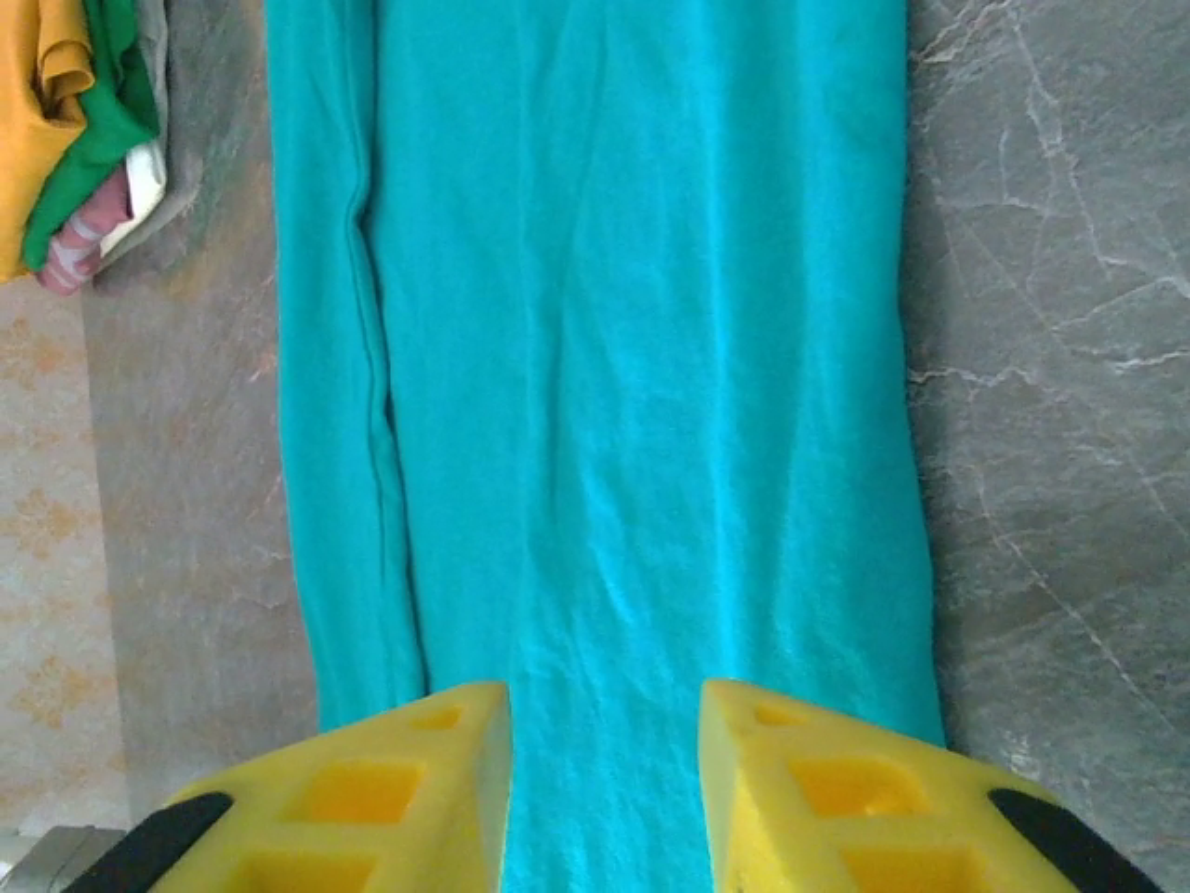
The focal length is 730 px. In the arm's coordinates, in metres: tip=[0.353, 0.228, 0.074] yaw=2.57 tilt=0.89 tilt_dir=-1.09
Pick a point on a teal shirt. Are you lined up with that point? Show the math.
Teal shirt: at (633, 335)
Spot straight below the gripper: (808, 632)
Gap right in the picture ≈ -0.043 m
Gap up in the picture ≈ 0.054 m
Picture right, in the arm's axes = (cos(yaw), sin(yaw)) = (cos(2.57), sin(2.57)) = (-0.841, 0.541)
Picture up, in the arm's axes = (-sin(yaw), cos(yaw)) = (-0.541, -0.841)
Move = gap right × picture right + gap up × picture up = -0.043 × (-0.841, 0.541) + 0.054 × (-0.541, -0.841) = (0.007, -0.069) m
Target = tip + move = (0.353, 0.228) + (0.007, -0.069) = (0.360, 0.159) m
Length of the move = √(0.007² + (-0.069)²) = 0.069 m
Lined up (within 0.02 m)? 0.069 ≥ 0.02, so no
